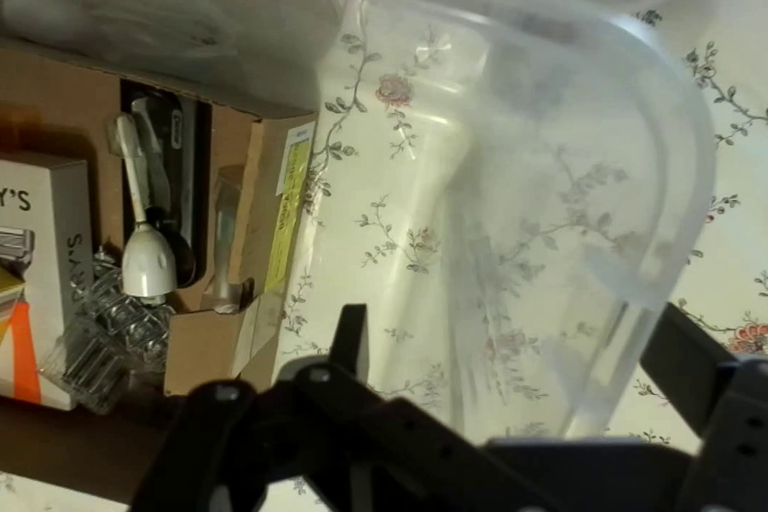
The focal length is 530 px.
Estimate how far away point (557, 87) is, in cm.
33.9
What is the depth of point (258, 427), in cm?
10.7
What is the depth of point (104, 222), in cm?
39.7
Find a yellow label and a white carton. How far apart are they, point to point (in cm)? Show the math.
Yellow label: pixel (299, 136), depth ≈ 33.2 cm
White carton: pixel (19, 207), depth ≈ 35.8 cm
Difference in the image plane ≈ 20.1 cm
Depth difference = 35.8 - 33.2 = 2.6 cm
Straight-line distance = sqrt(difference in the image plane^2 + depth difference^2) = sqrt(20.1^2 + 2.6^2) = 20.3 cm
